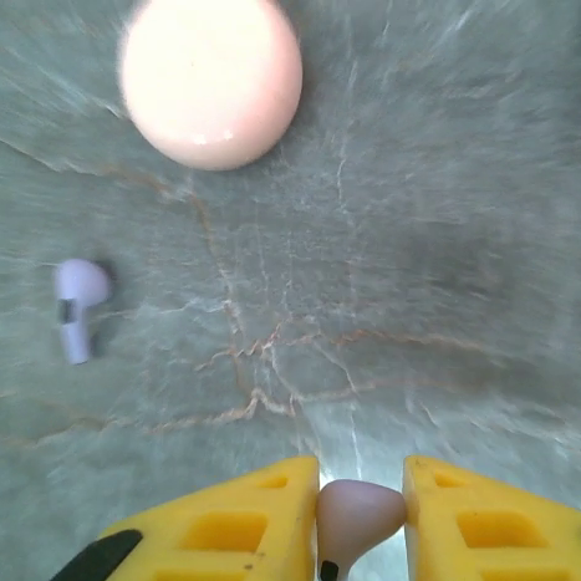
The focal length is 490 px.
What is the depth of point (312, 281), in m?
0.140
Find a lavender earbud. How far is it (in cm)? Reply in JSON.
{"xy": [79, 299], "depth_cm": 14.3}
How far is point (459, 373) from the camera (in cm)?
13.4
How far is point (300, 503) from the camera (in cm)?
7.1
